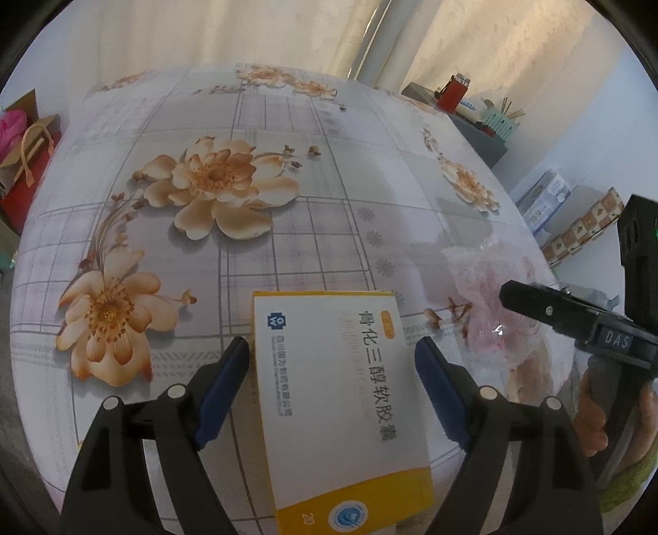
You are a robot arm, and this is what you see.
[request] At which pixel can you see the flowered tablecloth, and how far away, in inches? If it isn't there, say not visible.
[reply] [287, 230], 6.4 inches
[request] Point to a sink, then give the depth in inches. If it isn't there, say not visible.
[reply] not visible
